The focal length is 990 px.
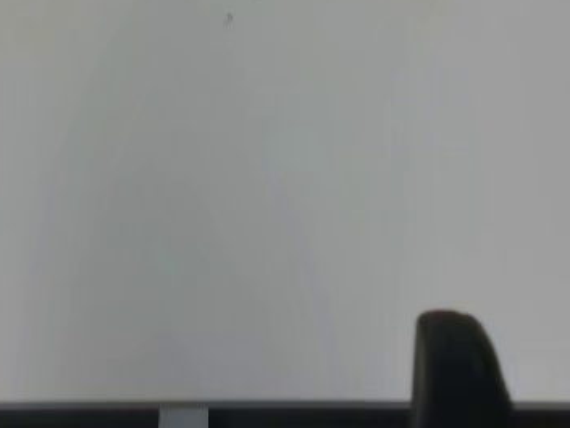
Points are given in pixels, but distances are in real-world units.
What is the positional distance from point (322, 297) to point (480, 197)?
0.10 m

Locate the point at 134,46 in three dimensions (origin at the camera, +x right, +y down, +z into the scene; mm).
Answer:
(-83, -93, 543)

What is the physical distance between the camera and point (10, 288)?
1.610 feet

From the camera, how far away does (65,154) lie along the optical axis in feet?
1.70

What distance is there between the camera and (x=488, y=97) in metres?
0.52

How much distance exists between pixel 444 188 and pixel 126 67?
18.4 centimetres

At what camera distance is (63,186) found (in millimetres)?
511

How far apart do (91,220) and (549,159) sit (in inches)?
9.31

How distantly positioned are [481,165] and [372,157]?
0.06m

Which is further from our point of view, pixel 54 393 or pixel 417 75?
pixel 417 75

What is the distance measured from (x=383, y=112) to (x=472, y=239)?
0.08m

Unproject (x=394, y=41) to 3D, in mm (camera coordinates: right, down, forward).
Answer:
(60, -95, 539)

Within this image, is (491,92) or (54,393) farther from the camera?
(491,92)

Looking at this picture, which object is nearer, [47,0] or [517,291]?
[517,291]

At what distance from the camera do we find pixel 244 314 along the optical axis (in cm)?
48.2

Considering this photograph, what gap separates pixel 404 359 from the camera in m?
0.47

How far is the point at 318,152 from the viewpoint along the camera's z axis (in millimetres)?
515

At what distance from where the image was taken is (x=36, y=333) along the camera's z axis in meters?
0.48

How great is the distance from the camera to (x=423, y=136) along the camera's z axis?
0.52 metres

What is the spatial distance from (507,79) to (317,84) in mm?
102

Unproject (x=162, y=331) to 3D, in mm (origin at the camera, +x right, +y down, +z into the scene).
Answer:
(-59, 57, 480)
